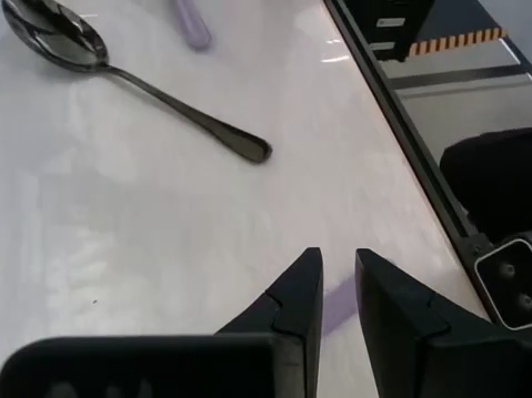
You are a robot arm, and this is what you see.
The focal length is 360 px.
[request] Keeping the gripper fixed, does the lavender handle seen at (197, 36) need to slide rightward to come in line with it?
[reply] yep
[request] In this photo, is the gripper on the left or the right side of the black spoon seen at (49, 27)?
[reply] right
[request] Would going 10 inches forward leave the gripper's fingertips short of the lavender handle seen at (197, 36)?
[reply] nope
